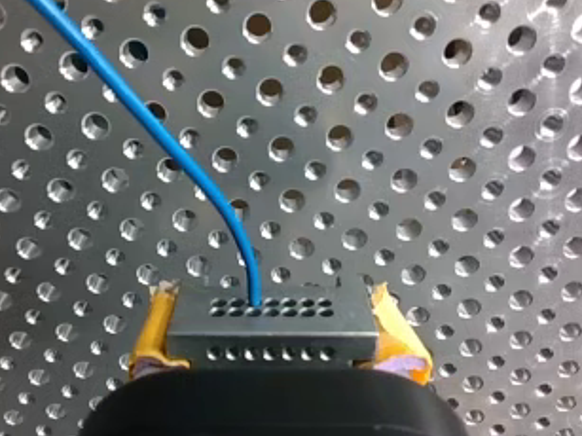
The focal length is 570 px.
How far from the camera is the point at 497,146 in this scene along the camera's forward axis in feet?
0.659

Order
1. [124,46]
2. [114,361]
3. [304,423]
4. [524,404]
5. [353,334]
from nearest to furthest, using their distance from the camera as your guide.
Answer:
[304,423], [353,334], [124,46], [114,361], [524,404]

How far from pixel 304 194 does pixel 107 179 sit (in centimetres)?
7.1

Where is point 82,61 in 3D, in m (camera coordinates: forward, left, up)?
(0.184, 0.068, 0.051)

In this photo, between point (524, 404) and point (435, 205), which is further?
point (524, 404)

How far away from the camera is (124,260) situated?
0.215 m

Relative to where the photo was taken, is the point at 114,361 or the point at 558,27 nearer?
the point at 558,27

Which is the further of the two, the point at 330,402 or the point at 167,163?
the point at 167,163

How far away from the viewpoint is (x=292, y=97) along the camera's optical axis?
19.0cm

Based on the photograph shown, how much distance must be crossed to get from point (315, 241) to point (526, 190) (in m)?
0.077

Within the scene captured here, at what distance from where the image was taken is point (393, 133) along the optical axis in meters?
0.201

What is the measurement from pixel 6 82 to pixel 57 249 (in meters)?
0.063

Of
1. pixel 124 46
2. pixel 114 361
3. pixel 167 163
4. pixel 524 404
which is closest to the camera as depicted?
pixel 124 46

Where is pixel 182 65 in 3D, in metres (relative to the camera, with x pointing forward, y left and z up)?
(0.183, 0.035, 0.049)

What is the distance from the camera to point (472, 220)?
21.5 centimetres

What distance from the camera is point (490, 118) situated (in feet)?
0.644

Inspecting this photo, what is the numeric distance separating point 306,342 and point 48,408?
18.9 cm

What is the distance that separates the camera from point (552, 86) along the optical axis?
0.632ft

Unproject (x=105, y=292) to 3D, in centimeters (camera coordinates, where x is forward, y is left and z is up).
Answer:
(22.0, 7.3, -2.9)

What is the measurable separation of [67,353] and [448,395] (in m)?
0.164

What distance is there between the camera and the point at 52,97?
0.613ft

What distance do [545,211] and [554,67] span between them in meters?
0.051

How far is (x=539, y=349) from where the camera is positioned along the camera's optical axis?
0.242 meters
